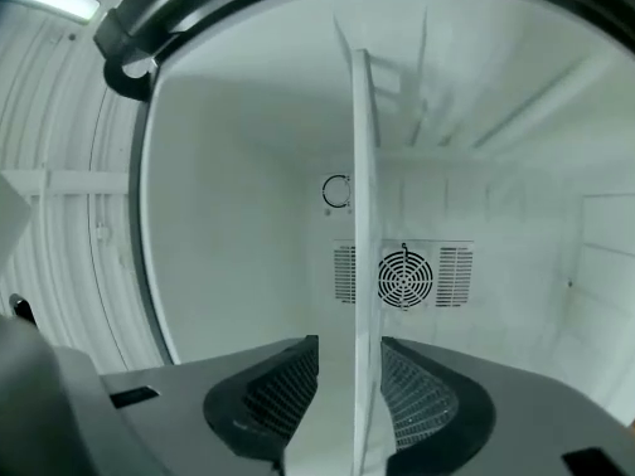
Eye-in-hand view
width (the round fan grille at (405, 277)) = 8cm
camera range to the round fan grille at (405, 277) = 25cm
